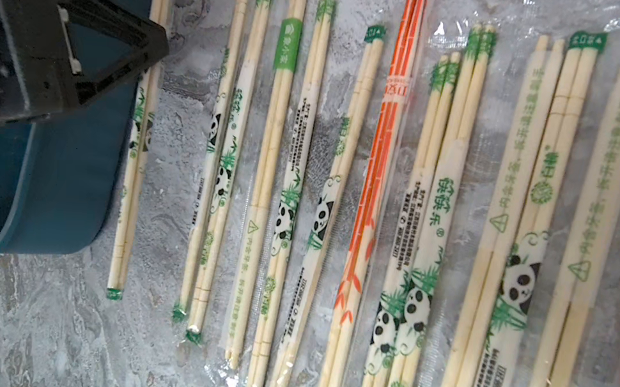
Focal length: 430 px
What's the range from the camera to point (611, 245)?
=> It's roughly 144 millimetres from the lens.
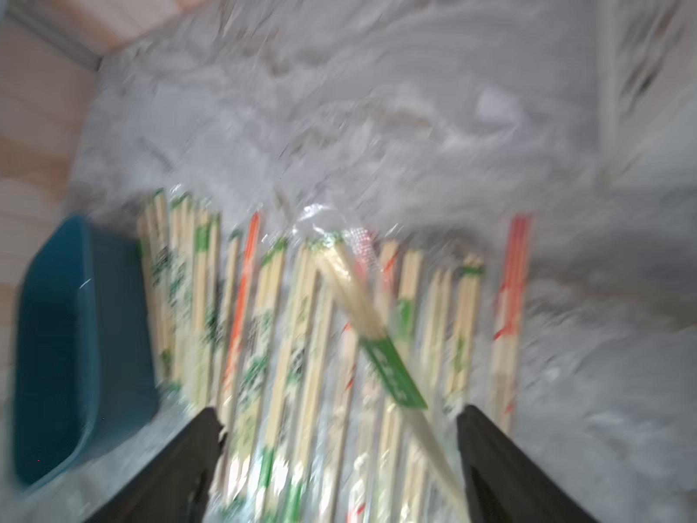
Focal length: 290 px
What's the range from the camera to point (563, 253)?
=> It's roughly 177 millimetres from the lens.
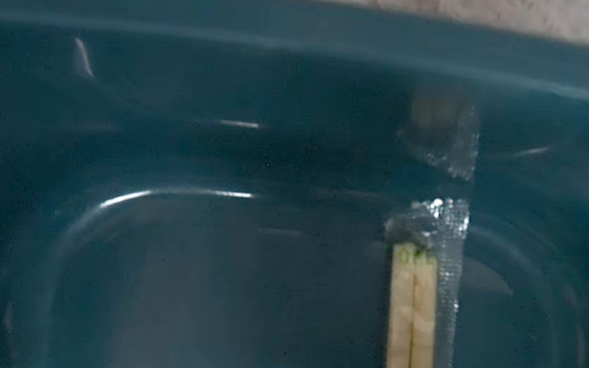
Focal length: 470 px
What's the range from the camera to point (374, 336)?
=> It's roughly 112 millimetres from the lens.
